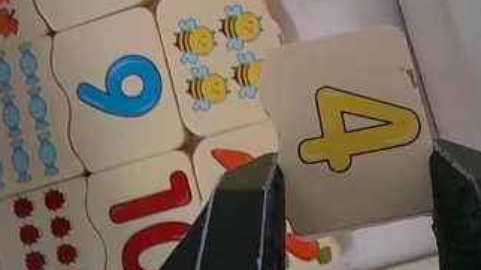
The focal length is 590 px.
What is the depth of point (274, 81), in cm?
10.2
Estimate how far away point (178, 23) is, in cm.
13.9
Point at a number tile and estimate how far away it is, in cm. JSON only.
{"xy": [111, 72], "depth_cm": 14.1}
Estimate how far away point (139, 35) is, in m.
0.140
